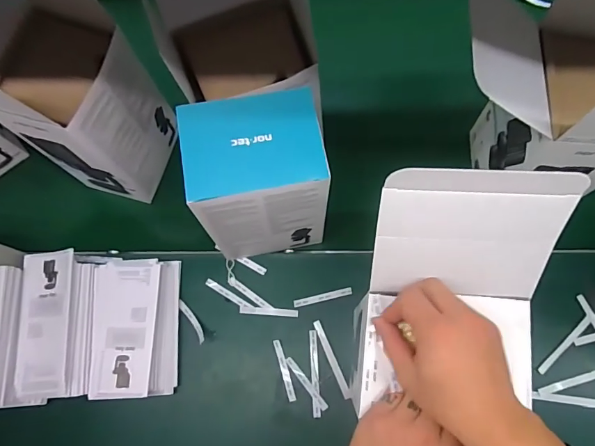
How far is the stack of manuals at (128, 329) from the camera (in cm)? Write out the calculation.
Opposite edges: (136, 260), (132, 399)
Real size: about 19.9 cm
Size in the image = sqrt((136 - 132)^2 + (399 - 260)^2) = 139 px
Focal length: about 410 px
Distance from the camera = focal length * real size / size in the image = 410 * 19.9 / 139 = 58.7 cm
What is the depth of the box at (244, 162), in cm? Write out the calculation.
Opposite edges: (245, 96), (269, 253)
Real size: about 20.7 cm
Size in the image = sqrt((269 - 245)^2 + (253 - 96)^2) = 159 px
Distance from the camera = focal length * real size / size in the image = 410 * 20.7 / 159 = 53.4 cm
